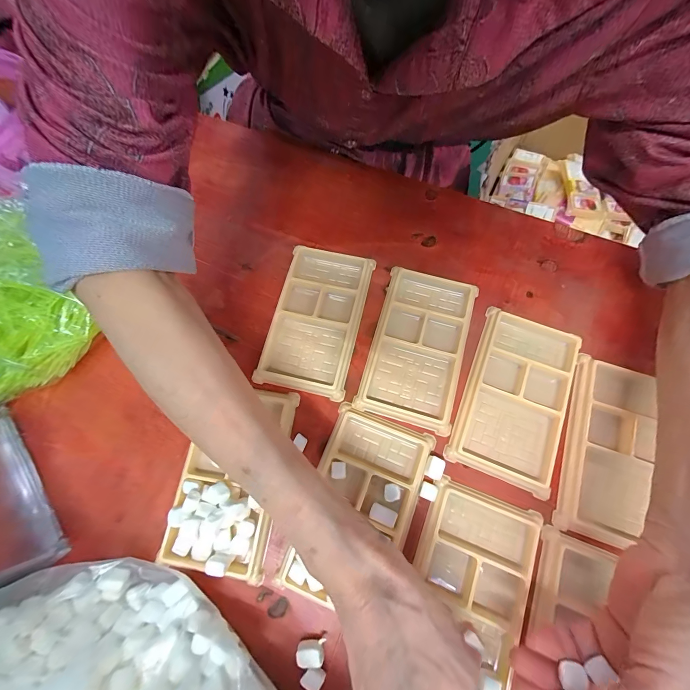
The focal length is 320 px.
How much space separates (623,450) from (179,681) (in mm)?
335

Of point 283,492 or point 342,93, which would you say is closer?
point 283,492

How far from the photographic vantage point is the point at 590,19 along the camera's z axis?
0.576 ft

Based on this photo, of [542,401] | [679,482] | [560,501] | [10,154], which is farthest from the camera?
[10,154]

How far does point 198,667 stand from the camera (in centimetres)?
19.6

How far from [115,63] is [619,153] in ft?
0.997

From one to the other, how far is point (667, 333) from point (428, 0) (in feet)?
0.867

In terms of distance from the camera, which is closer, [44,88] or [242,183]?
[44,88]

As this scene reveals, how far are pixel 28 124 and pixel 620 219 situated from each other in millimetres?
913

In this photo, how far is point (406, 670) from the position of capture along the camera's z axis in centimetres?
13.0

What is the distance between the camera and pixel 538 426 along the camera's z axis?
258mm

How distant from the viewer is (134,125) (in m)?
0.151

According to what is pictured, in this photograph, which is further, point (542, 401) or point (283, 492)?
point (542, 401)

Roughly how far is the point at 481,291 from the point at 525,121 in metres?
0.132

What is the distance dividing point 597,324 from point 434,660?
0.928 ft

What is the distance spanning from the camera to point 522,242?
1.022 feet

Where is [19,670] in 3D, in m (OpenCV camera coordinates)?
(-0.193, 0.193, 0.192)

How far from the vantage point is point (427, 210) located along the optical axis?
13.00 inches

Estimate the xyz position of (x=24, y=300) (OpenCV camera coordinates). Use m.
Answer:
(-0.272, -0.037, 0.275)

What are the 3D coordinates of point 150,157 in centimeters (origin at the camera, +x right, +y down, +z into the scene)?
(-9.9, -9.6, 16.5)

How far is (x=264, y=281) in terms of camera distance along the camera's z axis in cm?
31.1

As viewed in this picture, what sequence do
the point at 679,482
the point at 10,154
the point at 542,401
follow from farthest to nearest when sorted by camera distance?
the point at 10,154
the point at 542,401
the point at 679,482

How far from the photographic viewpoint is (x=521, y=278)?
0.989ft
